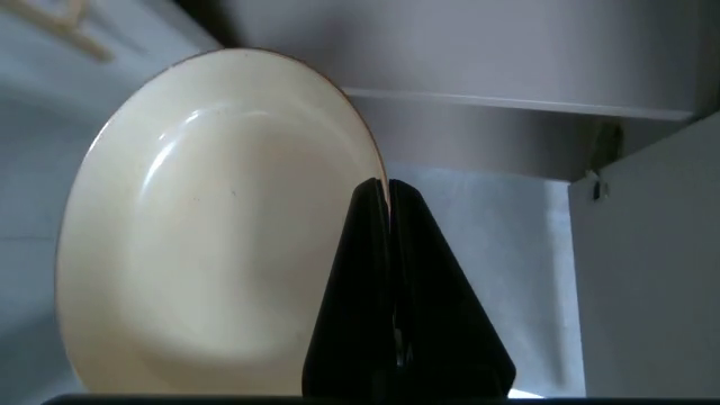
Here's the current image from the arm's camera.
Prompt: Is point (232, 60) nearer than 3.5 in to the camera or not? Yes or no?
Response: No

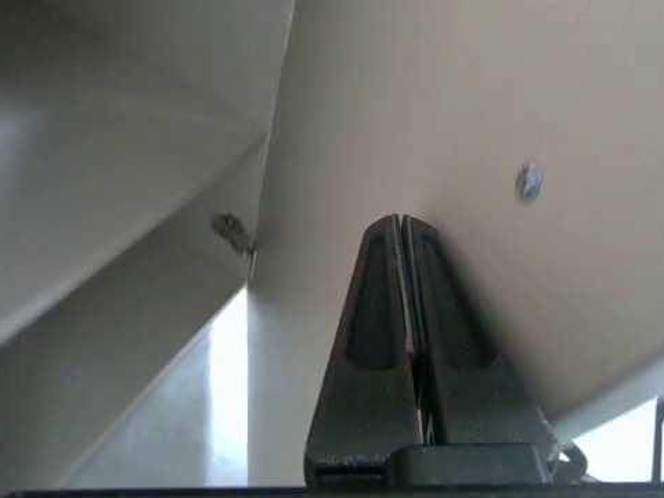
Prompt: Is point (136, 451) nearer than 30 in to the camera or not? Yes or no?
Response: Yes

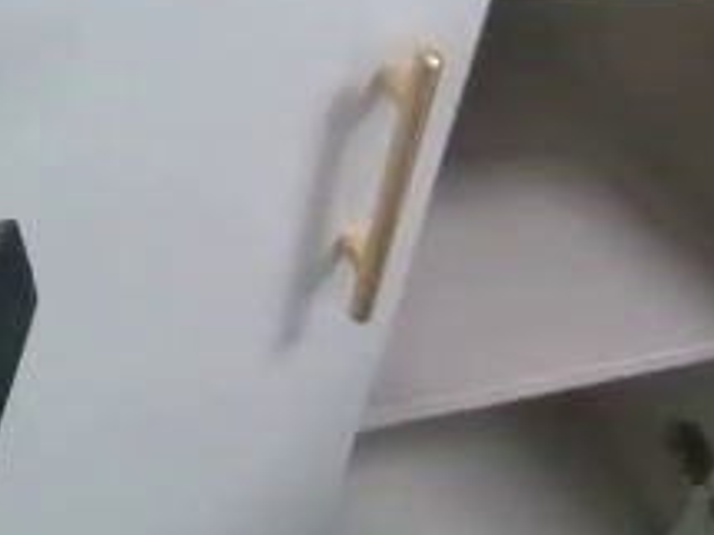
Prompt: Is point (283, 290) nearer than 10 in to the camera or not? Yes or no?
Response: No

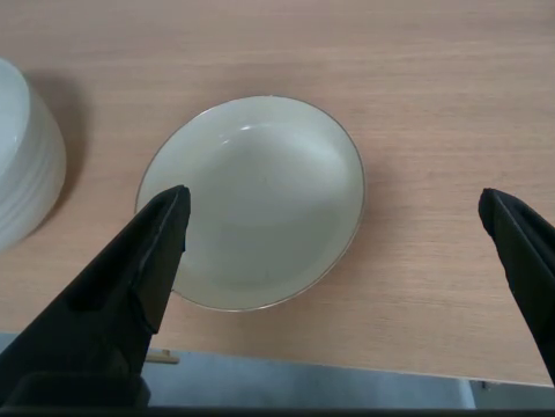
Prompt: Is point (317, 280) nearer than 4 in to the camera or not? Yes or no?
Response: No

